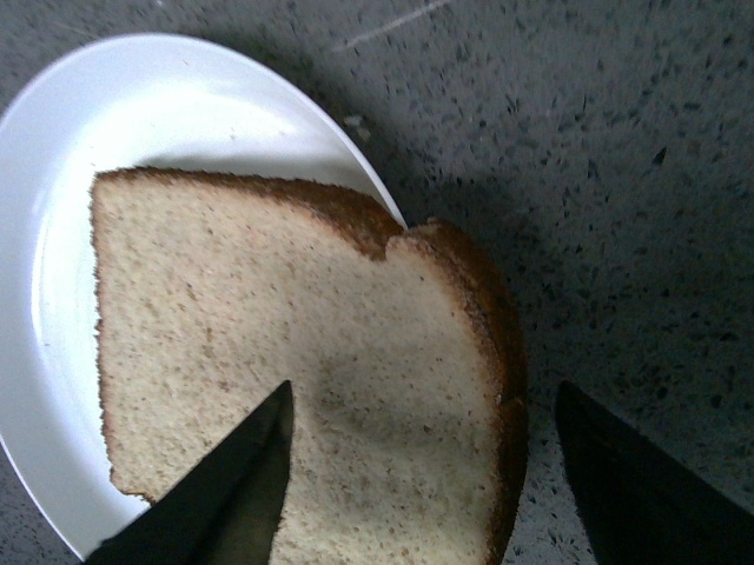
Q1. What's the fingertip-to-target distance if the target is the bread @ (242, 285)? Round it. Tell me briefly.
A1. 5 centimeters.

